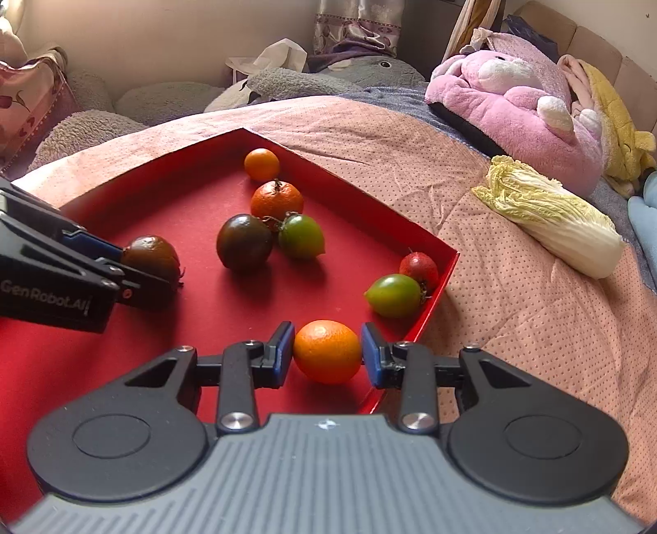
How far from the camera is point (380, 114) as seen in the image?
0.427 metres

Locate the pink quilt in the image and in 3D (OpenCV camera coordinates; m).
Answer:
[513,321], at (0.154, 0.053, 0.219)

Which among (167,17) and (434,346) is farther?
(167,17)

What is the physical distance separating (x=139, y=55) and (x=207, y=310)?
3.753 ft

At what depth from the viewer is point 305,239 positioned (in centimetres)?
20.9

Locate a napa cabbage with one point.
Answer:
(550, 220)

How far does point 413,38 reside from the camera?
4.016 feet

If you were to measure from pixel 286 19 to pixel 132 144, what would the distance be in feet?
3.977

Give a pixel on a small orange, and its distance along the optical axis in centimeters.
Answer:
(261, 164), 26.0 centimeters

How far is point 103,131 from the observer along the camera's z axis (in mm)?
568

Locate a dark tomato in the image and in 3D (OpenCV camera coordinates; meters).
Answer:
(244, 242), at (-0.052, -0.009, 0.187)

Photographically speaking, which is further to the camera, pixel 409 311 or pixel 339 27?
pixel 339 27

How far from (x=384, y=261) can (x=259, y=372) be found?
16.2cm

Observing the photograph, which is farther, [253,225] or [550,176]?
[550,176]

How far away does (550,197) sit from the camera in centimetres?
28.1

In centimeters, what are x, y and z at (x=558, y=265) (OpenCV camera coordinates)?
(26.2, 0.9, 27.7)

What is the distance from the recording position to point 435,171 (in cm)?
35.6

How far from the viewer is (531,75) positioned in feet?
1.313

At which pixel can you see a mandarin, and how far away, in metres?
(277, 200), 0.218 metres

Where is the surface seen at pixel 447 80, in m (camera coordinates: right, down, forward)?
(0.214, -0.319, 0.456)

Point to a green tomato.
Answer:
(393, 296)

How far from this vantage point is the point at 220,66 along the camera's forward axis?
3.435 ft

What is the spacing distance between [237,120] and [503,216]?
1.139 feet
